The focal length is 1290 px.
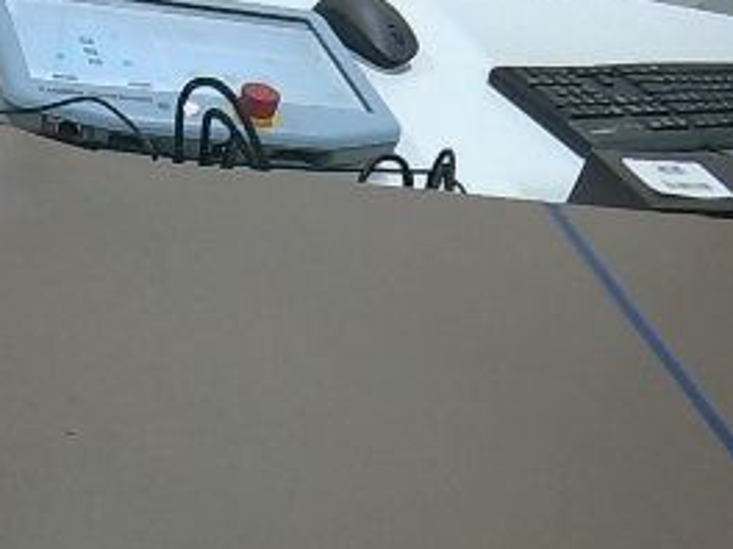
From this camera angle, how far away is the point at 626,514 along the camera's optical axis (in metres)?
0.553

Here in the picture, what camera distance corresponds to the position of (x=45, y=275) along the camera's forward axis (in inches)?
22.11

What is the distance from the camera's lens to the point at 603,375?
64.1 centimetres

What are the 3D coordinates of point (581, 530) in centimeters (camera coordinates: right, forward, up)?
(8.9, 53.4, -10.6)

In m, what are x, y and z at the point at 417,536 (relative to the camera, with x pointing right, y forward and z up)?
(0.020, 0.498, -0.102)

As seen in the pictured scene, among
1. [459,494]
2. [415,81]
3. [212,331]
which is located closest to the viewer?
[459,494]

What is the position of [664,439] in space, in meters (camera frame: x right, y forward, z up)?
(0.140, 0.611, -0.078)

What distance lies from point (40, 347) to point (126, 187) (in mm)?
146

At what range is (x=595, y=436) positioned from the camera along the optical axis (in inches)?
23.36

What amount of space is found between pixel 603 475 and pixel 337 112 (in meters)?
0.479

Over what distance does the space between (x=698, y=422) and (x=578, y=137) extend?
1.743 feet

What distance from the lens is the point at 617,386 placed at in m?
0.636

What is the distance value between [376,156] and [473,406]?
425 mm

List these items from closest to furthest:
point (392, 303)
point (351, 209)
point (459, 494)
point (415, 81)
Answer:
point (459, 494) < point (392, 303) < point (351, 209) < point (415, 81)

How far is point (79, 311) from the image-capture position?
548 mm

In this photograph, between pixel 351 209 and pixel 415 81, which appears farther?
pixel 415 81

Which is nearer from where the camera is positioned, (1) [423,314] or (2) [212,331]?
(2) [212,331]

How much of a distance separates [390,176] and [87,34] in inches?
9.82

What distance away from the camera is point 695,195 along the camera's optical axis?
3.110ft

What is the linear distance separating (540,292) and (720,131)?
0.604m

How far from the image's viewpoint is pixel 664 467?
1.940 ft

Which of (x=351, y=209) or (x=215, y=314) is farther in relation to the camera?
(x=351, y=209)

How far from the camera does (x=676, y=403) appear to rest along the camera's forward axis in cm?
64.0
